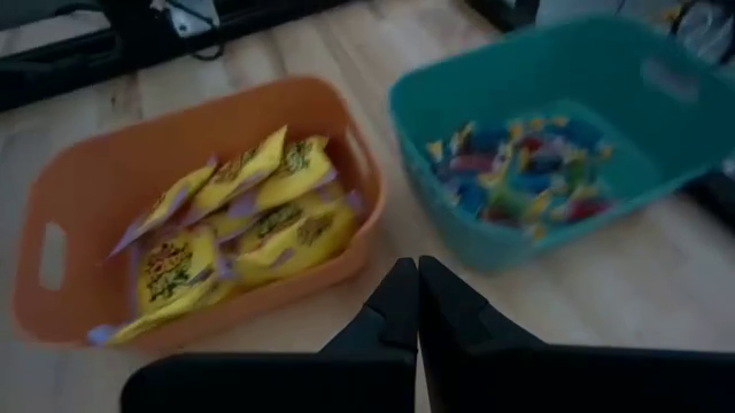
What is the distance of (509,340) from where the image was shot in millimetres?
60

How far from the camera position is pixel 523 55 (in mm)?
289

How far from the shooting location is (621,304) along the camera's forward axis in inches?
9.50

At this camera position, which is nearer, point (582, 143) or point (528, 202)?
point (528, 202)

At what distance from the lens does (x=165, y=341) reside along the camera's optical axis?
22.4cm

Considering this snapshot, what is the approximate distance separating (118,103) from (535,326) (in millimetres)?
454

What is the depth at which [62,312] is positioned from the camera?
211 mm

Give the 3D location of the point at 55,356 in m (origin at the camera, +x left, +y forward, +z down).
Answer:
(0.217, 0.254, 0.101)

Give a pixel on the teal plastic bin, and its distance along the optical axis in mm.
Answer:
[643, 103], 283 mm

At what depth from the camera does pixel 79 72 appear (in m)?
0.410

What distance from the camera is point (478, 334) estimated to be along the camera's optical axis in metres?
0.062

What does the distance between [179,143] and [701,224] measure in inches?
14.80

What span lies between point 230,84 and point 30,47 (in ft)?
0.977

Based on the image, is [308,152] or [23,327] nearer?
[23,327]

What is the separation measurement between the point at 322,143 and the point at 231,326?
0.459ft

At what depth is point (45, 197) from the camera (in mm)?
229

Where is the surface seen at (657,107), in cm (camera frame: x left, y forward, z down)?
(-21.2, 27.4, -7.6)

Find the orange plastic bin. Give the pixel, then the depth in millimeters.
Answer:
(93,182), 251 millimeters

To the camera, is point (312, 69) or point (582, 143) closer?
point (582, 143)
